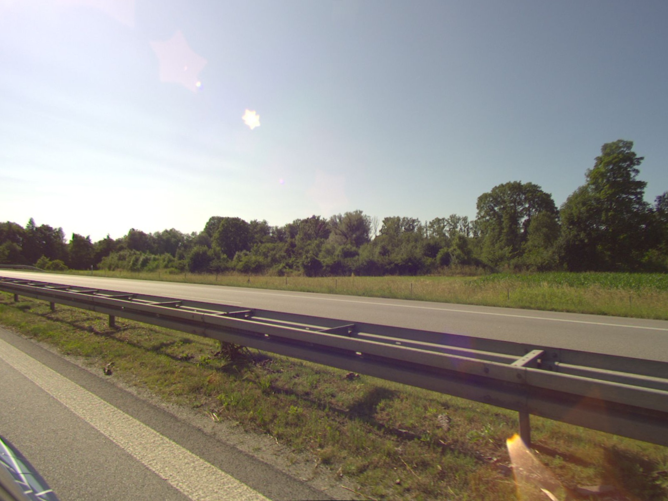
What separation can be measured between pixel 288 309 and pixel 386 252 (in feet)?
175

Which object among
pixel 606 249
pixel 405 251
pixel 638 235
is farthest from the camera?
pixel 405 251

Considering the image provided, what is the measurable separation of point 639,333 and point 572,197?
51602 millimetres

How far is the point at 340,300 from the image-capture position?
16.7m

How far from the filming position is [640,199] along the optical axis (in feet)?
160

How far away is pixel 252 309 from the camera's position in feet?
42.1

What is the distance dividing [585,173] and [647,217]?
30.1ft

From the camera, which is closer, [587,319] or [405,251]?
[587,319]

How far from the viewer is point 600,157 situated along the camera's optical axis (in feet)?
172

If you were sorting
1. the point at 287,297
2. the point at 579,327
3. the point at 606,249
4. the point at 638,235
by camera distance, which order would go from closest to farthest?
the point at 579,327 → the point at 287,297 → the point at 638,235 → the point at 606,249

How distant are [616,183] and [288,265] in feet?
160

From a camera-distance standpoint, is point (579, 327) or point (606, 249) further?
point (606, 249)

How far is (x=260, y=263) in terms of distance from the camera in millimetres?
73238

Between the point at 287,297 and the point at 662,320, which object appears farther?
the point at 287,297

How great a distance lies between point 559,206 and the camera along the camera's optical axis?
54.1m

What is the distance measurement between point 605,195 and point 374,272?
98.1ft

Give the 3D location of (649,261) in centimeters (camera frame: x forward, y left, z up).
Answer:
(4968, -3805, -125)

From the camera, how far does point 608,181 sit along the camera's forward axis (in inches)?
1909

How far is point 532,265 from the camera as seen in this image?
174 ft

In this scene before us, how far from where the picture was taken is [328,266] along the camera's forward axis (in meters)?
63.8

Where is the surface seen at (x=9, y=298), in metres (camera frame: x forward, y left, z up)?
(14.91, 11.48, -1.67)

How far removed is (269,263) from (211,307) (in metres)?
63.4

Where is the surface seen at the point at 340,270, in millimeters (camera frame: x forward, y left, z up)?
(62794, -972, -2931)
